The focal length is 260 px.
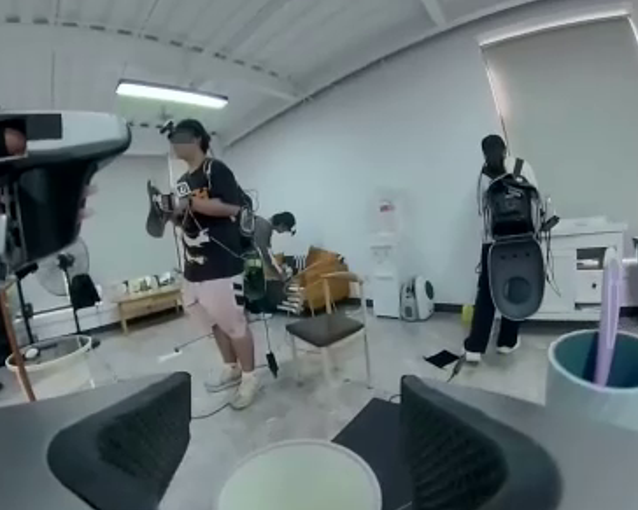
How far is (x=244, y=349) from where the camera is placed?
178.4 cm

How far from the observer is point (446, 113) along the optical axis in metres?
2.540

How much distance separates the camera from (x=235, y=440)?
1.329 metres

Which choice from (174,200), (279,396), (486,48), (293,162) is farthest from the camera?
(293,162)

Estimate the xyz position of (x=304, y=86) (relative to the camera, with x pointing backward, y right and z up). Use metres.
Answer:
(-3.362, -0.171, 2.381)

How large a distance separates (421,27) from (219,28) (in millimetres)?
2115

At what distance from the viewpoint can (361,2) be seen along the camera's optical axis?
6.508ft

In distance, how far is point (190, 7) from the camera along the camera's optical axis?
5.427 ft

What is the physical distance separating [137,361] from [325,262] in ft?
8.740

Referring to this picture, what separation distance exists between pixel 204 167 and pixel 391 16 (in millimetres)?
2610

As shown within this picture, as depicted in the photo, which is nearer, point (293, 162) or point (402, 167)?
point (402, 167)

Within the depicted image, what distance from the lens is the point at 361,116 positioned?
3143mm

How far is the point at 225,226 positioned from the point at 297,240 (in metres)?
2.697

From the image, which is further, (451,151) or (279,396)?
(451,151)

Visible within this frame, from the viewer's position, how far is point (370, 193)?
3.284 meters

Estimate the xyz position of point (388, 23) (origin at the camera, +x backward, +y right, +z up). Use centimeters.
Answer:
(-232.3, 82.2, 251.2)

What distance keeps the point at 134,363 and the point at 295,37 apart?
13.245 ft

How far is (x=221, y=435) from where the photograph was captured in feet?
4.511

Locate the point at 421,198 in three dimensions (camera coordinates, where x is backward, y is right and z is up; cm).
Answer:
(-291.0, 116.7, 62.6)

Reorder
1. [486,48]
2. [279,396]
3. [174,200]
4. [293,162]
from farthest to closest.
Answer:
[293,162] → [486,48] → [279,396] → [174,200]

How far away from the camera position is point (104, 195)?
3557 millimetres

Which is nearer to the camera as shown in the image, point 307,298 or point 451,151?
point 451,151

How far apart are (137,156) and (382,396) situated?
16.596ft
